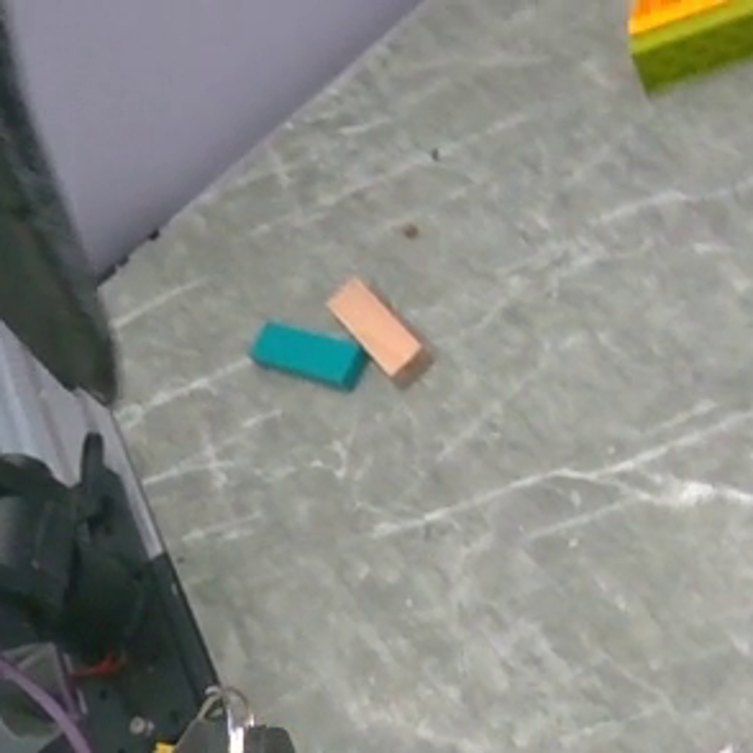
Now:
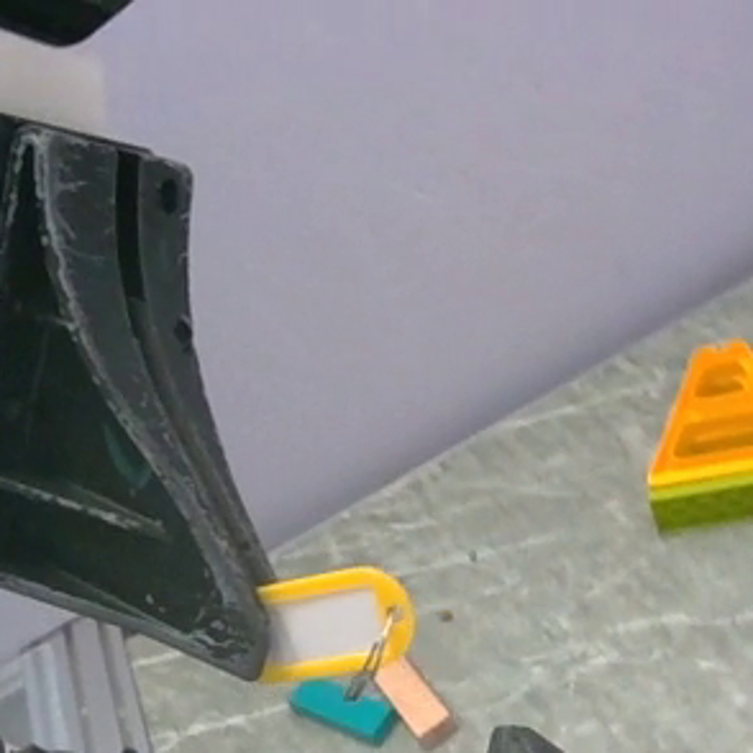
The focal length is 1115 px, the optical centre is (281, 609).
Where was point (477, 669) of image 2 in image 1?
[449, 289]
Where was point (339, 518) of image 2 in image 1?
[281, 131]
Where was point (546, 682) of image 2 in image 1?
[525, 294]
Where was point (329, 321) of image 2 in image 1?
out of view
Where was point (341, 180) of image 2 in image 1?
out of view
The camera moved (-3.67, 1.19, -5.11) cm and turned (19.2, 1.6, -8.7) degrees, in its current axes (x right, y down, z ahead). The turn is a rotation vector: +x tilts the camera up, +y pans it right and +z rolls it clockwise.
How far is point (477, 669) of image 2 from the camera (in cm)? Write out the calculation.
Same point in image 1: (449, 289)
Lens distortion: small
Corrected for the turn = (449, 289) rotated by (-19.2, -1.6, 8.7) degrees = (429, 696)
Shift in x = 429 - 477 = -48 px
Pixels from centre = 429 - 281 = 148 px
Depth = (focal length · move right - pixels from centre · move ahead) / shift = (1115 · (-3.67) - 148 · (-5.11)) / (-48) = (-4092.05 - (-756.28)) / (-48) = -3335.77 / (-48) = 69.5 cm
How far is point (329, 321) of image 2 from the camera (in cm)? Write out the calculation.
Same point in image 1: out of view, so can't triangulate
Depth by eye ≈ 80.2 cm
